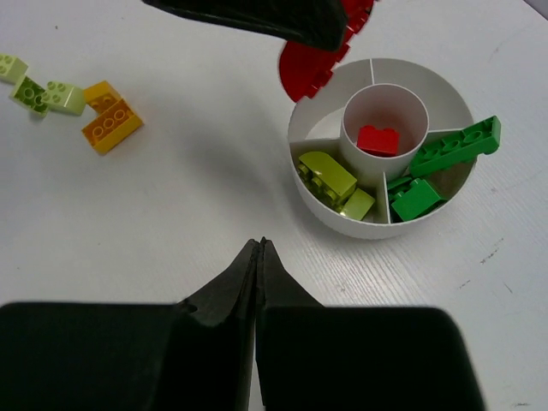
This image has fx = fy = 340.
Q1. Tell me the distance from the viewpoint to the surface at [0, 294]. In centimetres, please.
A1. Approximately 38.3 centimetres.

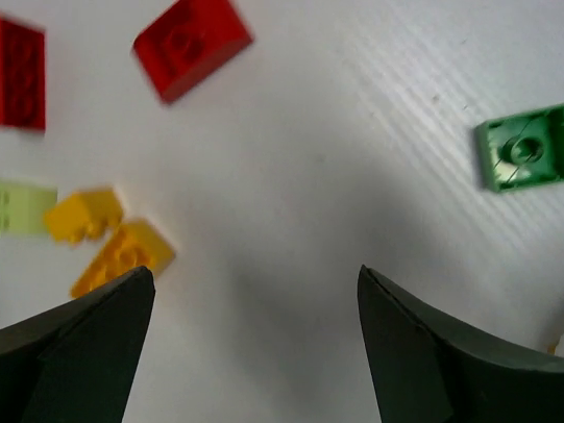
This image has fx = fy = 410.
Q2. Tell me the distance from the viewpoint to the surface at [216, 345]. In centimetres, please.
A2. Approximately 25.0 centimetres.

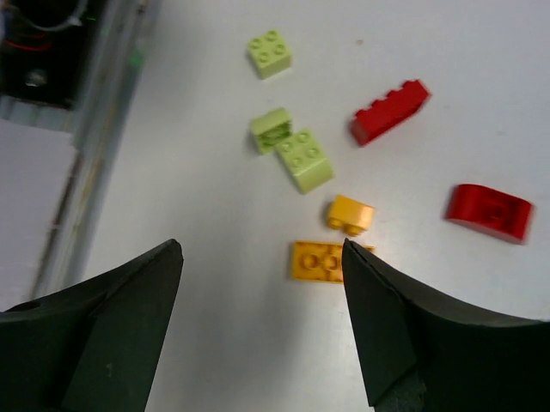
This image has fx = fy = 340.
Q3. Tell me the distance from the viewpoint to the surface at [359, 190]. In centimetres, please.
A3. Approximately 29.8 centimetres.

